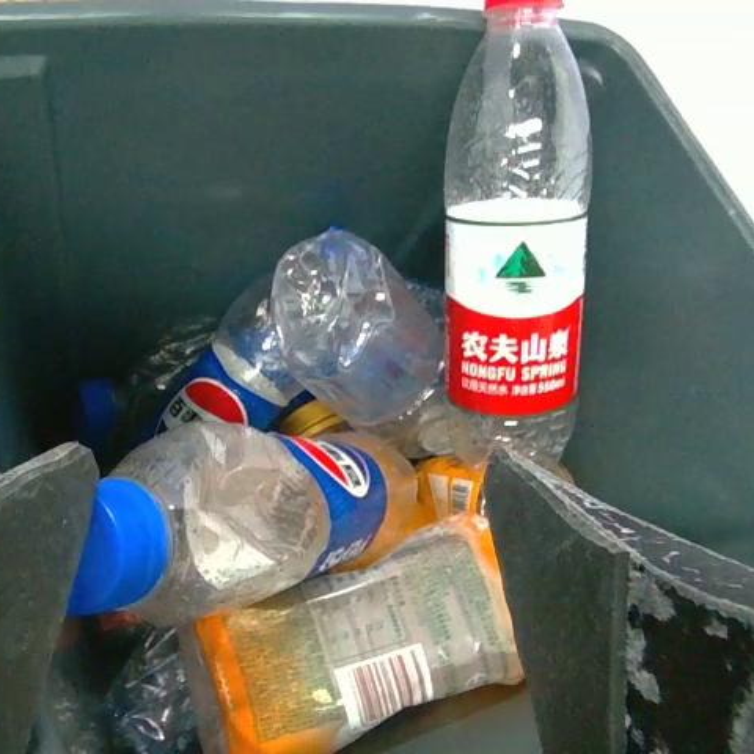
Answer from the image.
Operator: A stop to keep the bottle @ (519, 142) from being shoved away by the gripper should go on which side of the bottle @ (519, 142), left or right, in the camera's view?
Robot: Right
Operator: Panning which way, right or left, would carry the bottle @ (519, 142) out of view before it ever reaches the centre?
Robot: Left
